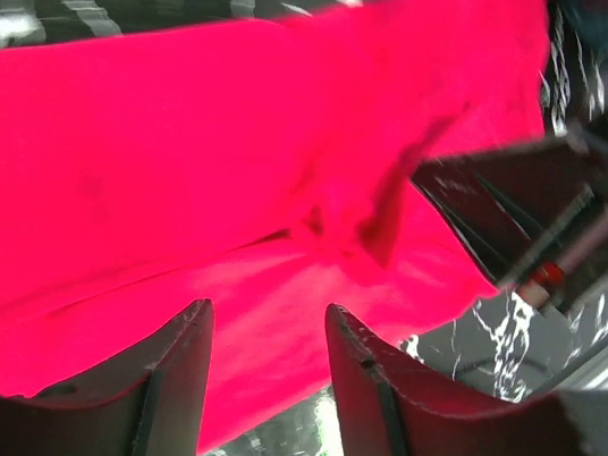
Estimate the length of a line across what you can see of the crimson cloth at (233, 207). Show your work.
Real size ≈ 21.6 cm
Endpoints: (206, 25), (265, 419)
Apparent size = √((265 - 206)² + (419 - 25)²) = 398 px
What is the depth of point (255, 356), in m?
0.257
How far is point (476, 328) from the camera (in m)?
0.362
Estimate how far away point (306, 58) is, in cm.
22.5
